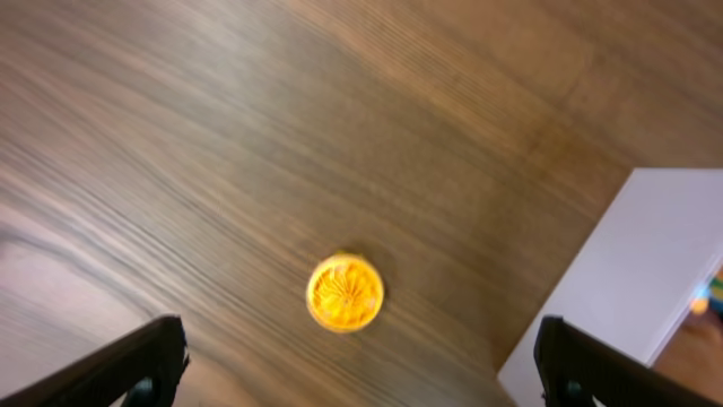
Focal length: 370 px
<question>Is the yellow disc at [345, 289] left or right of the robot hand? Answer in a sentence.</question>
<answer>Relative to the gripper, the yellow disc at [345, 289] is on the left.</answer>
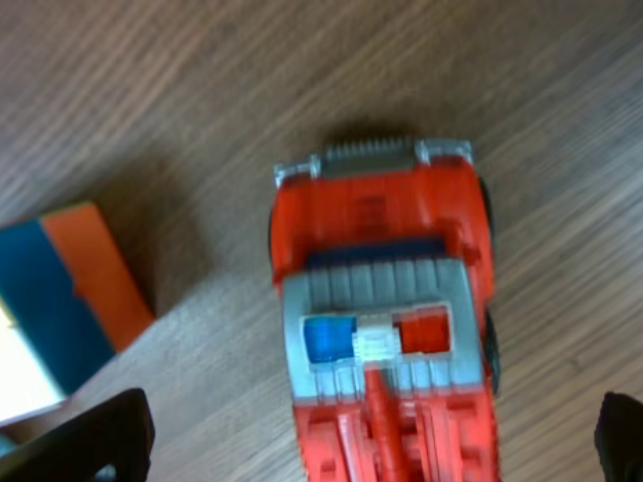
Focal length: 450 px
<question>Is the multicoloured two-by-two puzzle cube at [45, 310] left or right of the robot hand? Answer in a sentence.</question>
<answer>Relative to the gripper, the multicoloured two-by-two puzzle cube at [45, 310] is on the left.</answer>
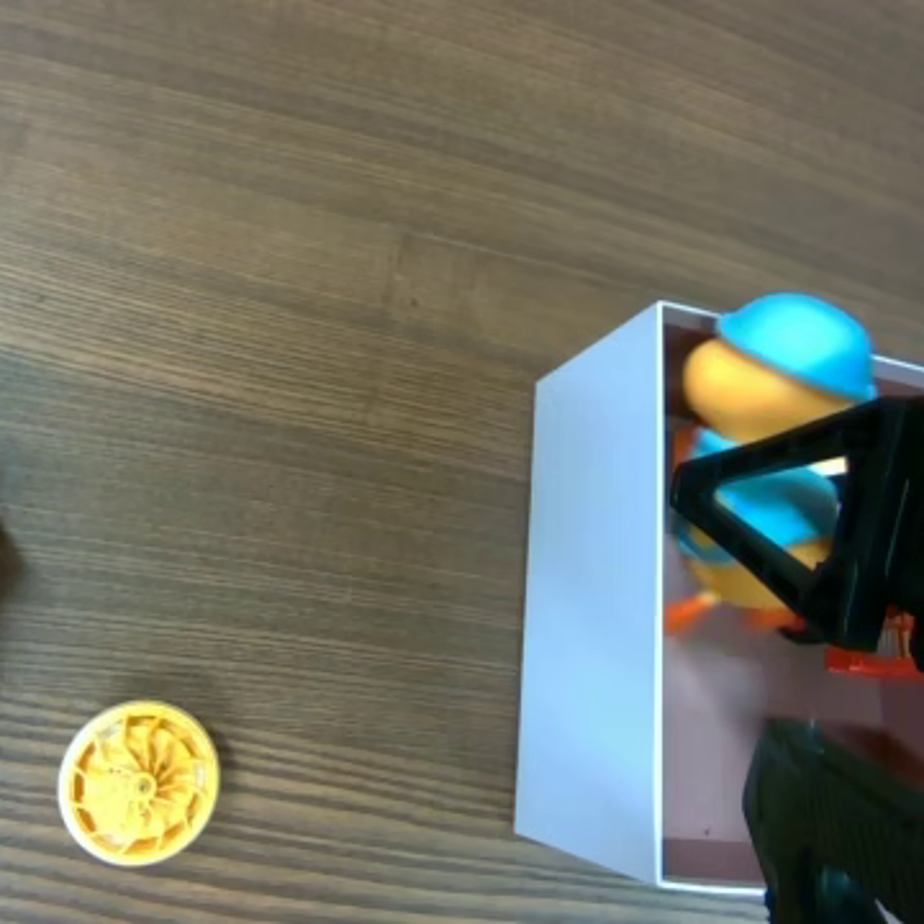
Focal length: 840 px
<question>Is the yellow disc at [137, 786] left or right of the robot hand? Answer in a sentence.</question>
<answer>Relative to the gripper, the yellow disc at [137, 786] is on the left.</answer>
